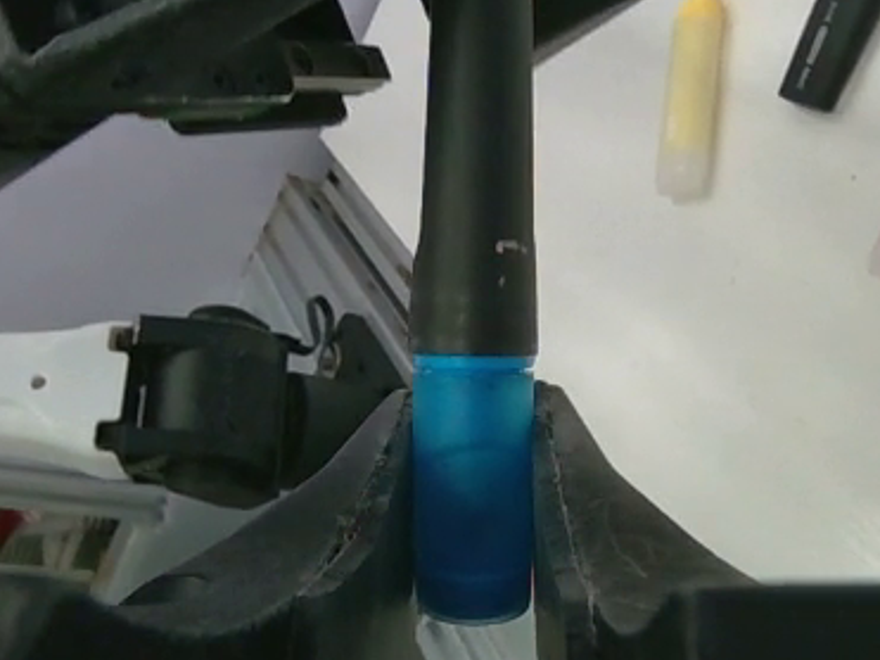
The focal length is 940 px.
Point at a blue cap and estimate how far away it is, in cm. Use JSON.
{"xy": [473, 521], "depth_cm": 11.6}
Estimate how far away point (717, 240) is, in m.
0.369
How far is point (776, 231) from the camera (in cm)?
34.6
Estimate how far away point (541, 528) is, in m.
0.093
